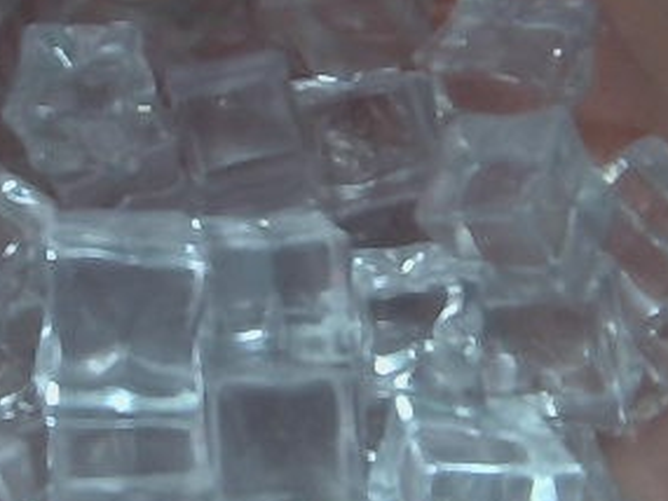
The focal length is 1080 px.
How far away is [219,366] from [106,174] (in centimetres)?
3.6

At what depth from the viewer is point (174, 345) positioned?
0.568ft

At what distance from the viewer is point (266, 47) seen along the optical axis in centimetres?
17.7

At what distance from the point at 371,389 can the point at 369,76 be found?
0.170 feet

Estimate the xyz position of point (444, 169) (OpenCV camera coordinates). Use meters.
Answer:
(0.018, -0.013, 0.182)

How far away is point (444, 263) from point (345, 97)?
3.2cm

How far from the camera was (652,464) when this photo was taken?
8.42 inches

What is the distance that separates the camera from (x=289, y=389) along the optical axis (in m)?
0.179

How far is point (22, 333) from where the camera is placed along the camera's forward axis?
0.558 feet

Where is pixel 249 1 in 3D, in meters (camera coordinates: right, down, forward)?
(-0.013, -0.041, 0.174)

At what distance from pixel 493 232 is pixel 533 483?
3.9 centimetres

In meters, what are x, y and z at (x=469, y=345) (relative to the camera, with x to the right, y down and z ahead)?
(0.022, 0.015, 0.183)

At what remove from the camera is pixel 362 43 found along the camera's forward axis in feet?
0.597

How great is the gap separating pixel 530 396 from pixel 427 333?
0.070 feet

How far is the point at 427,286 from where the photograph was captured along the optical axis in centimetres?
18.1

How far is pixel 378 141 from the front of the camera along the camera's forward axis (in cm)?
18.1

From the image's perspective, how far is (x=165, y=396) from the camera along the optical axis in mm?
175
